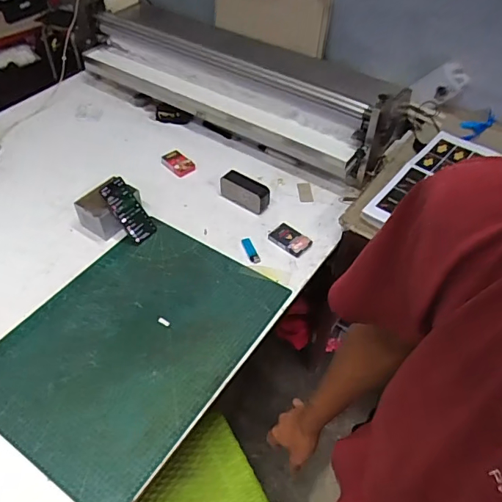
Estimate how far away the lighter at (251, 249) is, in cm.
117.3
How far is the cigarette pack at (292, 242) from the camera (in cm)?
118.7
